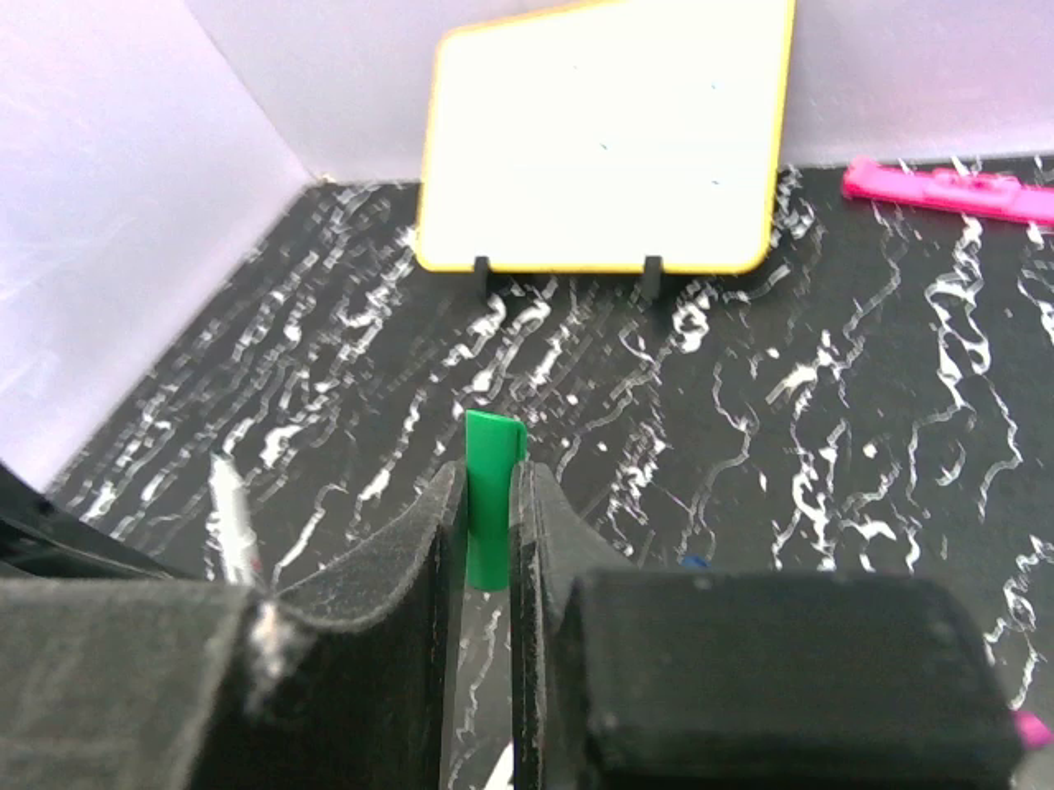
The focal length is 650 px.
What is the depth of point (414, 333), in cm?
56.4
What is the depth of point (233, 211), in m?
0.780
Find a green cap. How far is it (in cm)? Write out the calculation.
Pixel: (488, 517)
Edges: (495, 413), (495, 591)
Span in the image = 591 − 413 = 178 px
Physical span ≈ 4.2 cm
Depth = focal length × physical span / span in the image = 650 × 4.2 / 178 = 15.3 cm
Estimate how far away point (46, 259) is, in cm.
62.8
